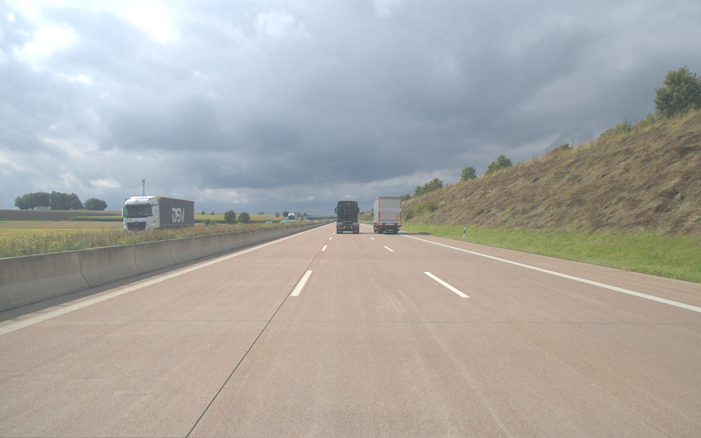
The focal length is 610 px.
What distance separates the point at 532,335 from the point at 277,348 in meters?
3.44

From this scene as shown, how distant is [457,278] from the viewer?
1608 centimetres

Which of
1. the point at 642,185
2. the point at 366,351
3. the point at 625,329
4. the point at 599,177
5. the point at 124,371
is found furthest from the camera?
the point at 599,177

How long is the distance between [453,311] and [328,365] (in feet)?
14.3

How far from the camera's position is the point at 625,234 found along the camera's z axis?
99.6ft

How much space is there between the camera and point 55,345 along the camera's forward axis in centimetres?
731

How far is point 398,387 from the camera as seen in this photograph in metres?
5.49

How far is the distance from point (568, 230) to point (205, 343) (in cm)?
3446

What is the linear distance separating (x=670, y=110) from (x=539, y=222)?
18.9 m

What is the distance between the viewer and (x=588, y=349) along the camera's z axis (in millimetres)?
7354

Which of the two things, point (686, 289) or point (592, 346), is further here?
point (686, 289)

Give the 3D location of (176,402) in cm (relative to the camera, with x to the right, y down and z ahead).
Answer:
(-149, 150, 523)

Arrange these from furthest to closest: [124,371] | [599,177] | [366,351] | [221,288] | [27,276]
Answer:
[599,177], [221,288], [27,276], [366,351], [124,371]

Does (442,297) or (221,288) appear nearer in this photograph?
(442,297)

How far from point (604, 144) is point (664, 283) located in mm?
47951

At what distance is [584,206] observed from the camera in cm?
4134

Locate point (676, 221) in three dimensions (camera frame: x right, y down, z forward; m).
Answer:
(14.83, 0.11, 27.57)

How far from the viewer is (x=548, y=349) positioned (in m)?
7.36

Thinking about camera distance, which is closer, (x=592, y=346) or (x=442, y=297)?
(x=592, y=346)

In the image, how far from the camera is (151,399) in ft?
17.2

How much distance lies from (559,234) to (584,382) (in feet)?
114

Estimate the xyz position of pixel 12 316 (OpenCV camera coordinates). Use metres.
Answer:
(-5.22, 1.44, 9.45)

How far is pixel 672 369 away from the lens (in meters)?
6.33
